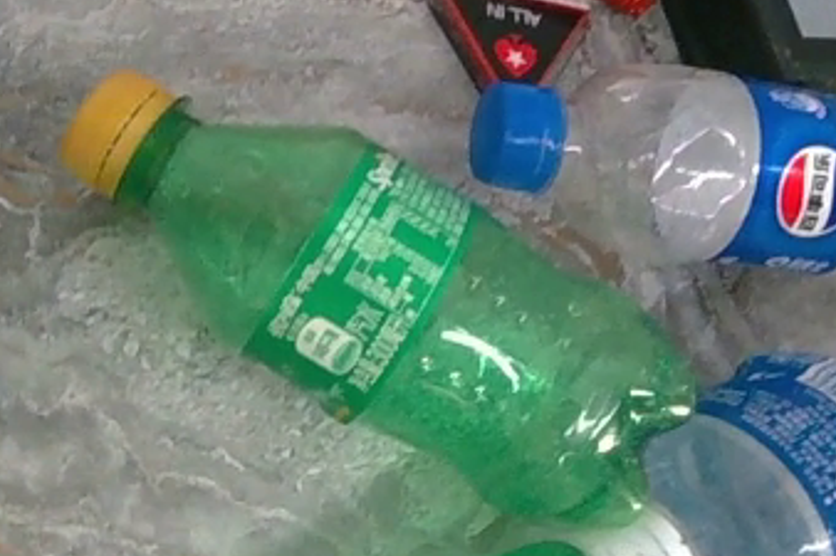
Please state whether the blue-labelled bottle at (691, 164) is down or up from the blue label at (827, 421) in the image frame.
up

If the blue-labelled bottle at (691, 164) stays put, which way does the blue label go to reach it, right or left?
left

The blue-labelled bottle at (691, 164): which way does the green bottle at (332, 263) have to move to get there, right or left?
right

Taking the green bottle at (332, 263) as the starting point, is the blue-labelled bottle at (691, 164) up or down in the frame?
up

